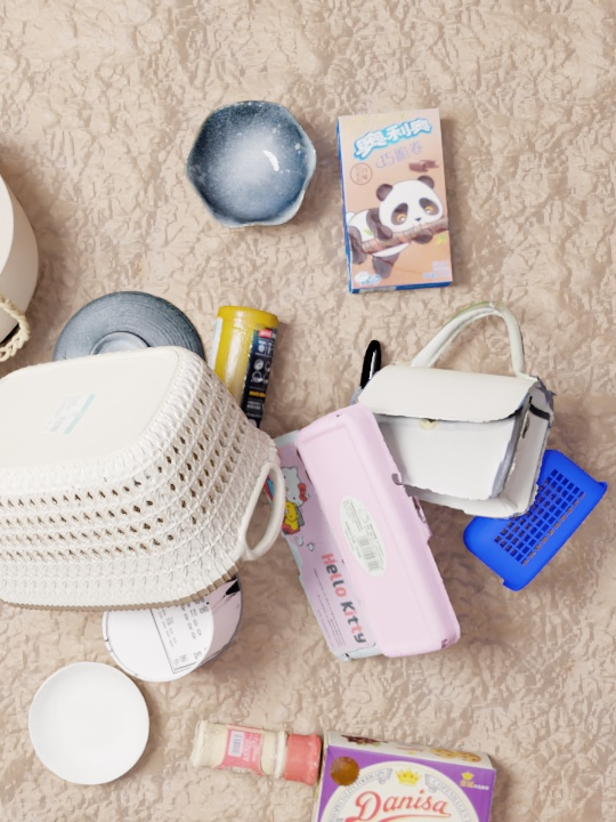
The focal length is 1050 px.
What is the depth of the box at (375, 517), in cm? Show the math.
Endpoints: (321, 416), (404, 657)
Actual span ≈ 20.7 cm
Apparent span = √((404 − 321)² + (657 − 416)²) = 255 px
Distance from the camera = focal length × actual span ÷ apparent span = 1050 × 20.7 ÷ 255 = 85.2 cm
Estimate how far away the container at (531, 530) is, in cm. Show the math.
Endpoints: (578, 465), (487, 567)
Actual span ≈ 11.2 cm
Apparent span = √((578 − 487)² + (567 − 465)²) = 137 px
Distance from the camera = focal length × actual span ÷ apparent span = 1050 × 11.2 ÷ 137 = 85.8 cm
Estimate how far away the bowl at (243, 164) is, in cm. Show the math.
Endpoints: (185, 164), (316, 164)
Actual span ≈ 11.2 cm
Apparent span = 316 − 185 = 131 px
Distance from the camera = focal length × actual span ÷ apparent span = 1050 × 11.2 ÷ 131 = 89.8 cm
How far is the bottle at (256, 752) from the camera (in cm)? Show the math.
Endpoints: (194, 739), (321, 761)
Actual span ≈ 11.0 cm
Apparent span = √((321 − 194)² + (761 − 739)²) = 129 px
Distance from the camera = focal length × actual span ÷ apparent span = 1050 × 11.0 ÷ 129 = 89.5 cm
